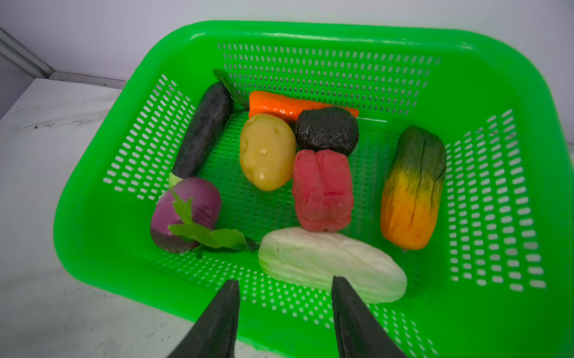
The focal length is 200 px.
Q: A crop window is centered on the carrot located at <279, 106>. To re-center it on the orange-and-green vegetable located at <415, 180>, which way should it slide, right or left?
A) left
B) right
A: B) right
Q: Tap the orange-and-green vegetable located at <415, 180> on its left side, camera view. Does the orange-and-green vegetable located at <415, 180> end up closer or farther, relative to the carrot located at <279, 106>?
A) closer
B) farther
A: B) farther
